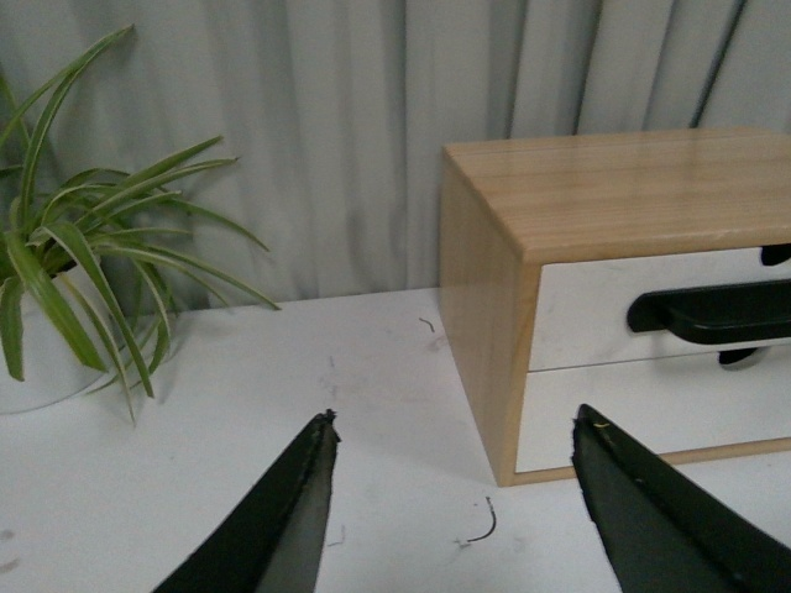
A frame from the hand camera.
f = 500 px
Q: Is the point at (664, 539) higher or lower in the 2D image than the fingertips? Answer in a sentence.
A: The point at (664, 539) is lower in the 2D image.
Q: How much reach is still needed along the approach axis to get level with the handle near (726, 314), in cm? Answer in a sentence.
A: The forward offset of the handle near (726, 314) from the gripper's fingertips along the approach axis is 16.8 centimetres.
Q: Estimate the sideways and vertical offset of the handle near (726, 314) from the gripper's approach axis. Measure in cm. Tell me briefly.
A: The gripper should go 18.5 centimetres right and 8.0 centimetres down.
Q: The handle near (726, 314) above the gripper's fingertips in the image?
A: Yes.
